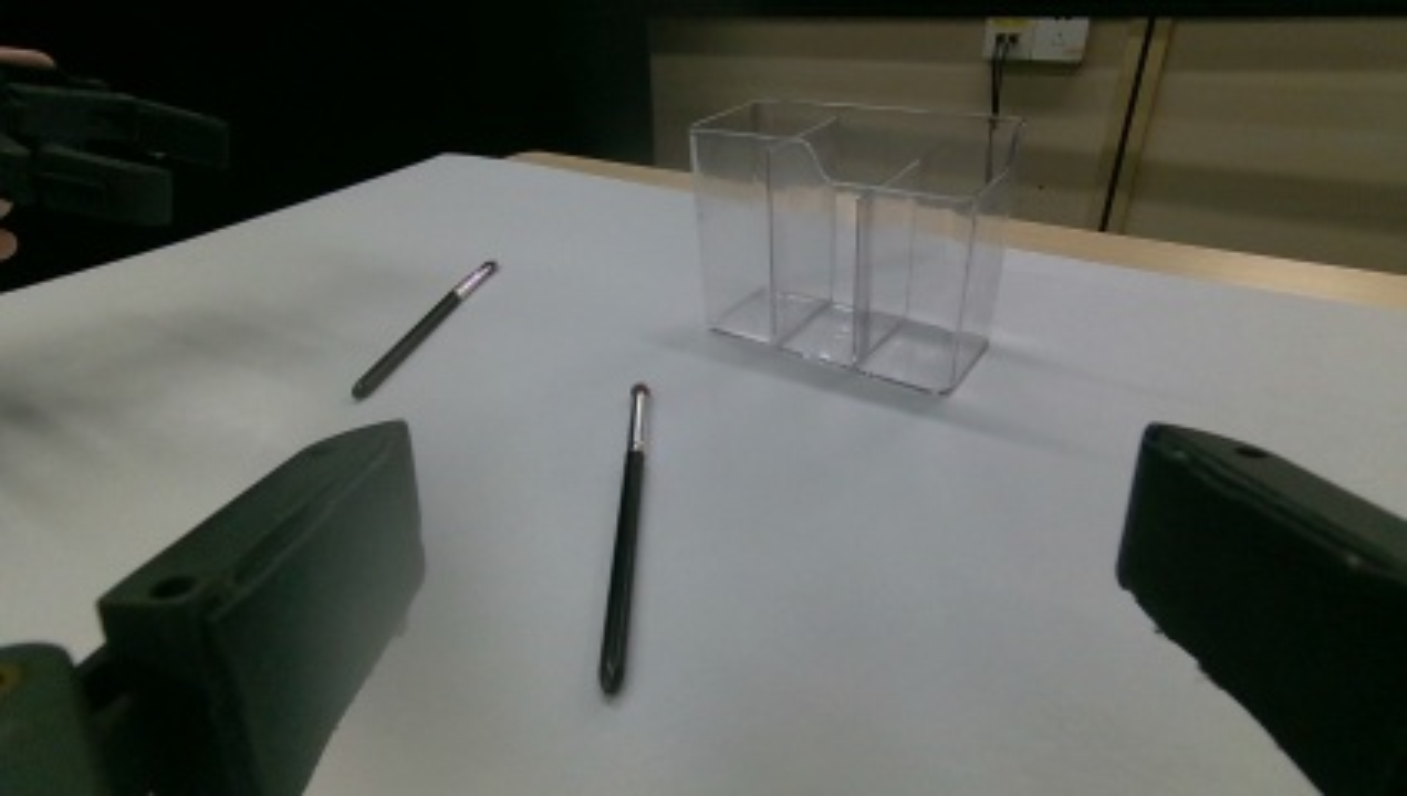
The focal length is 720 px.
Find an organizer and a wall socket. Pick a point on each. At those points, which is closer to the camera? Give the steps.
Organizer: pixel (851, 194), depth: about 28.0 cm
Wall socket: pixel (1046, 41), depth: about 128.8 cm
Depths: 28.0 < 128.8
Answer: organizer
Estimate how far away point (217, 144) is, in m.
0.37
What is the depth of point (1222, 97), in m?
1.21
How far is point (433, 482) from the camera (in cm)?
28.2
